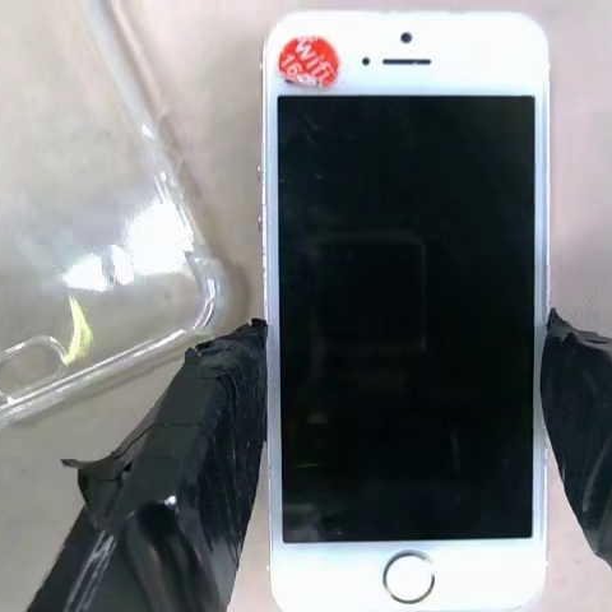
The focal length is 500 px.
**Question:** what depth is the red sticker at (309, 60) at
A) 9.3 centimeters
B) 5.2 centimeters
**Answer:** A)

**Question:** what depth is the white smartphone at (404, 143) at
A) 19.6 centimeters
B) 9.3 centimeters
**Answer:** B)

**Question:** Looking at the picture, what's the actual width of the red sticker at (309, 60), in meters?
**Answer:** 0.011 meters

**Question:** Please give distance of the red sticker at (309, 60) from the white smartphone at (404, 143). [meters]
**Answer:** 0.024 meters

